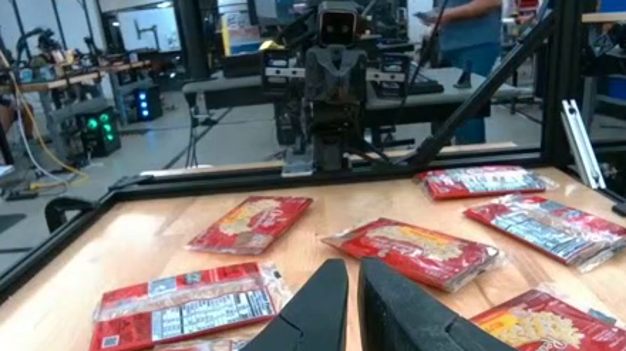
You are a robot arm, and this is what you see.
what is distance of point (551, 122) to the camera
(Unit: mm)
The camera is 749 millimeters from point (551, 122).
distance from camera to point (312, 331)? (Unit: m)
About 0.069 meters from the camera.
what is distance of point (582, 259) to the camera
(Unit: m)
I'd estimate 0.460 meters.
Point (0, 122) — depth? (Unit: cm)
Point (0, 122) sits about 442.2 centimeters away.
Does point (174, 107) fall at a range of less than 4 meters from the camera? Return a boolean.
False
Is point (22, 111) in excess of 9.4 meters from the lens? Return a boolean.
False
